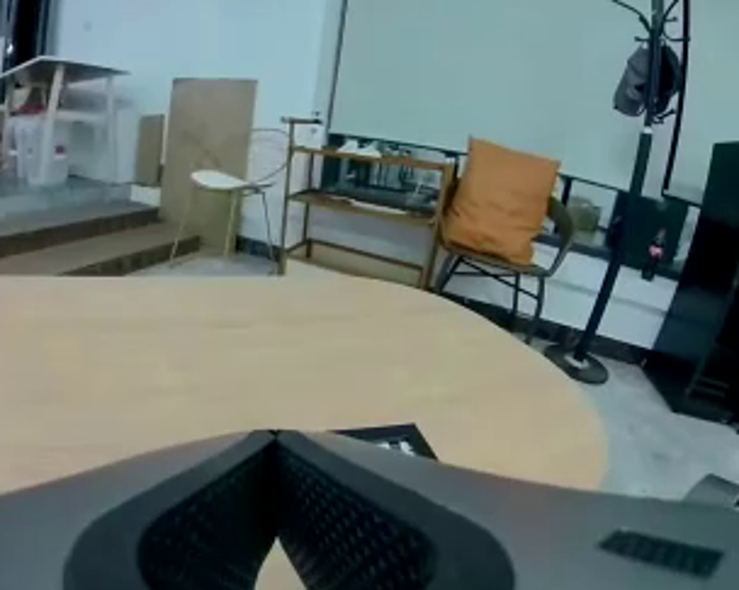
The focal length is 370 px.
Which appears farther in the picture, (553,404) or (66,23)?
(66,23)

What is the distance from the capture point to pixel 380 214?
1.53 metres

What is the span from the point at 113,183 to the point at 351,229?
161.5cm

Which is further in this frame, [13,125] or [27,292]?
[13,125]

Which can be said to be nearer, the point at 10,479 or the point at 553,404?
the point at 10,479

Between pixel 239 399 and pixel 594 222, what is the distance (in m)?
2.21

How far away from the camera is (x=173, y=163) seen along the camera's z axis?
196.8 centimetres

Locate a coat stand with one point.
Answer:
(638, 173)

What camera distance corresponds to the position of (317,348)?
1.435 ft

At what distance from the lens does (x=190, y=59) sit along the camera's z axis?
176.9cm

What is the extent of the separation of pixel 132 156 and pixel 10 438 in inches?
97.10

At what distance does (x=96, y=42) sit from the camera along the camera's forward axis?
1.86 m

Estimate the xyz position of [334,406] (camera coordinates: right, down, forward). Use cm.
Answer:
(-3.1, 10.8, 35.1)

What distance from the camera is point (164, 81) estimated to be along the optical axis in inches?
72.82

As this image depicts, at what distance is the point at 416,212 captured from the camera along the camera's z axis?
5.900ft

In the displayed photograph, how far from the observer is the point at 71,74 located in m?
1.54

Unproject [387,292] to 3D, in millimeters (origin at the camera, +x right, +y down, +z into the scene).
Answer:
(33, -4, 667)

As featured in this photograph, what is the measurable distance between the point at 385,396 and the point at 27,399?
1.118 ft
